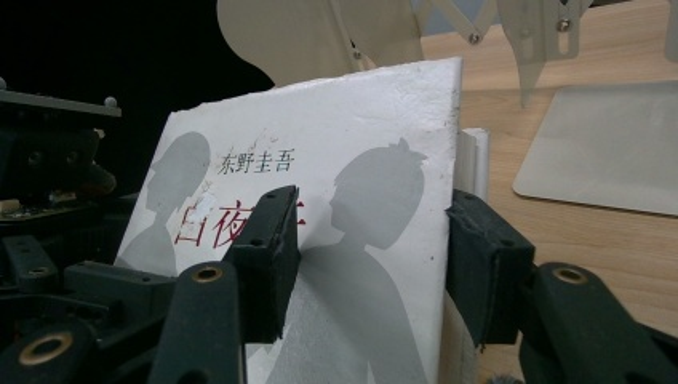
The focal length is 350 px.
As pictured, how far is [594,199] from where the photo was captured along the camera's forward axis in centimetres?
19.1

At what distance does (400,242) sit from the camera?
0.306 ft

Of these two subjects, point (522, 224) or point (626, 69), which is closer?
point (522, 224)

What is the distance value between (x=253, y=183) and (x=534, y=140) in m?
0.204

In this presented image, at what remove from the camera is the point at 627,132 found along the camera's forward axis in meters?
0.217

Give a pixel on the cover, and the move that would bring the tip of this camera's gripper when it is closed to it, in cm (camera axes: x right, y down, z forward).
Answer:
[352,240], offset (-0.5, 0.6, -1.2)

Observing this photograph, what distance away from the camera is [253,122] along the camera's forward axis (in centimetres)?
16.4

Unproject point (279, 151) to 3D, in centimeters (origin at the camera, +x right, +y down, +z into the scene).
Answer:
(-2.4, -1.7, 14.4)

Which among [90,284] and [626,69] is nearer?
[90,284]

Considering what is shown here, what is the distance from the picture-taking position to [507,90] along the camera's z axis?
310 mm

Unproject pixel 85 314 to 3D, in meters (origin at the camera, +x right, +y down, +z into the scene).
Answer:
(-0.069, 0.033, 0.095)

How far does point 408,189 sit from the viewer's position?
0.097 metres

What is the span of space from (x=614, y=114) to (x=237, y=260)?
0.271 meters

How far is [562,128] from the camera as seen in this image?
9.52 inches

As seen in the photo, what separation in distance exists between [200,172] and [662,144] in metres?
0.257

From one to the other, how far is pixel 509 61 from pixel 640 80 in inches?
4.76

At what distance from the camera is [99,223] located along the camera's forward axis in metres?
0.183

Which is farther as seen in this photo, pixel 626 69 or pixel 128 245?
pixel 626 69
